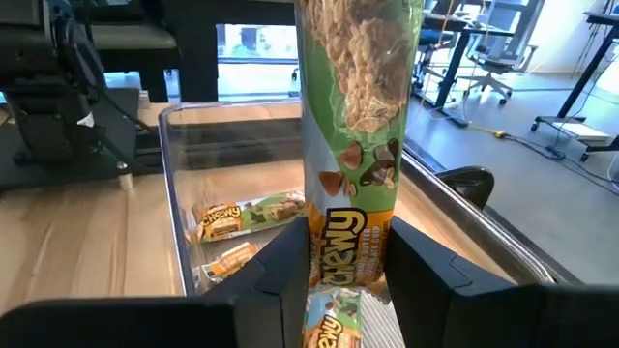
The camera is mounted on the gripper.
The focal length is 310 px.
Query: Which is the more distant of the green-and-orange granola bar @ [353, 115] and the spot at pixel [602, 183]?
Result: spot at pixel [602, 183]
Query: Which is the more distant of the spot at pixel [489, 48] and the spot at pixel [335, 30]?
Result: spot at pixel [489, 48]
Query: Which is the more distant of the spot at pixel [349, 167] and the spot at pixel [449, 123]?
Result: spot at pixel [449, 123]
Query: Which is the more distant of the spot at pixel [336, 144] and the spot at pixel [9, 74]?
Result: spot at pixel [9, 74]
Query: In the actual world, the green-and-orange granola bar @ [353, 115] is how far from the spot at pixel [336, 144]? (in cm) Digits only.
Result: 0.9
